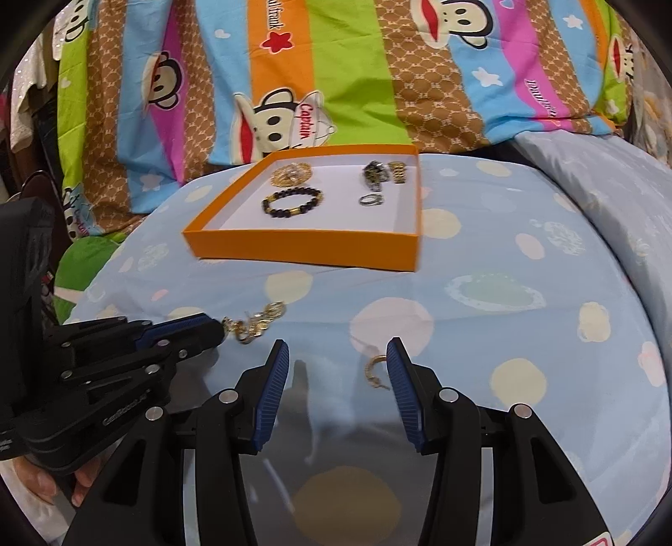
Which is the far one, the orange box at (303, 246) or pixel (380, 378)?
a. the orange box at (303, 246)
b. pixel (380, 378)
a
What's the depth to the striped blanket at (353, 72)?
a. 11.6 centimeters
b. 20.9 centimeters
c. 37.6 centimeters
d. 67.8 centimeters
c
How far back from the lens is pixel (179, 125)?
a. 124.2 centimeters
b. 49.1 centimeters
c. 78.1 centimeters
b
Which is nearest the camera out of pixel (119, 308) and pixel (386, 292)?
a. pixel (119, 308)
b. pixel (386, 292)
b
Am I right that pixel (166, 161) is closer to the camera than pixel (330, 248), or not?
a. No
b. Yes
a
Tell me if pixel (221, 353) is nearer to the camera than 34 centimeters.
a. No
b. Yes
b
